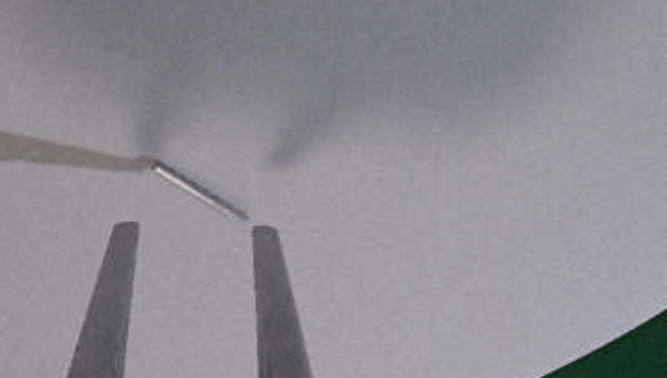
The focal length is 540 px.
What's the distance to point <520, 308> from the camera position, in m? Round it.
0.22 m.
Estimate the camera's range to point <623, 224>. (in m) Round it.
0.19 m.
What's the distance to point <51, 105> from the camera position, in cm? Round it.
13 cm.
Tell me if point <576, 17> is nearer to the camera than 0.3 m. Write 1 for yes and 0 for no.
1
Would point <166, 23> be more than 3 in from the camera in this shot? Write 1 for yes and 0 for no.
1
